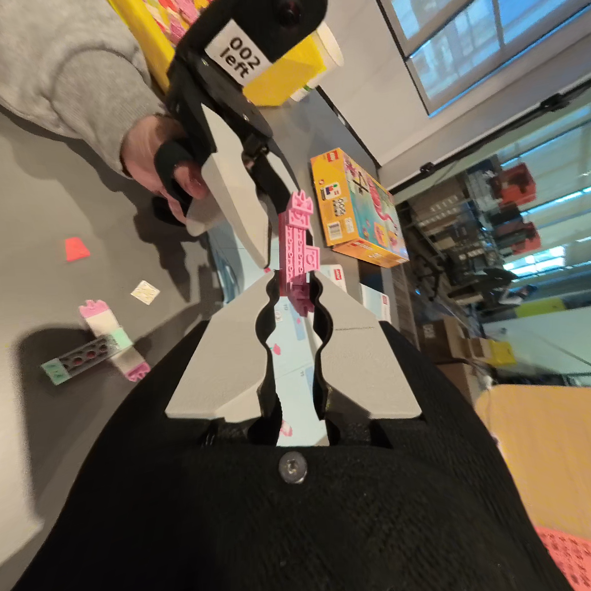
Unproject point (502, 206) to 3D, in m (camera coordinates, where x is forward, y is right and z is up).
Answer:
(3.294, 2.746, 1.180)

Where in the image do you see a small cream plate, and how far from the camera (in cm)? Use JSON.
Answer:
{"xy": [145, 291], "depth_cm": 22.4}

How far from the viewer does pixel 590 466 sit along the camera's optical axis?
0.284m

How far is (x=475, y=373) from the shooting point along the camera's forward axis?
2.621 metres

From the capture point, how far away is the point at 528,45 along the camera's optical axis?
7.597 ft

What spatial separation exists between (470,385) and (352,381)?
2931 mm

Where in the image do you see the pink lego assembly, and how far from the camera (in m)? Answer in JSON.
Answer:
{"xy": [295, 243], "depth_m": 0.140}

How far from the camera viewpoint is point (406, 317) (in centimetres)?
273.3

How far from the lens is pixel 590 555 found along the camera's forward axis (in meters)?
0.256

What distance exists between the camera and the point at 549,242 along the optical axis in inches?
194.71

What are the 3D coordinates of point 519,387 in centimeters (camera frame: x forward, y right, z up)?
(34.5, 31.1, -12.8)

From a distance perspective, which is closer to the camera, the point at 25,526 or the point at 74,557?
the point at 74,557

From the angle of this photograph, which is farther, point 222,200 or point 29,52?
point 29,52

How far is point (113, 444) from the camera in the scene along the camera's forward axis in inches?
2.27

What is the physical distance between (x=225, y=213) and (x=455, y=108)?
3.800m

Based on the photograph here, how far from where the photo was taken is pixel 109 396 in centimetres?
18.7

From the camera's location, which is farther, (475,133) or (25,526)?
(475,133)

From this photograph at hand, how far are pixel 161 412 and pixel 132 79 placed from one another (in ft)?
0.787

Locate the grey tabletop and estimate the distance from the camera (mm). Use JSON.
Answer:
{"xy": [64, 191], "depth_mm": 200}

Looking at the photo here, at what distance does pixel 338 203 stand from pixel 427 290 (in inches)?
141.76
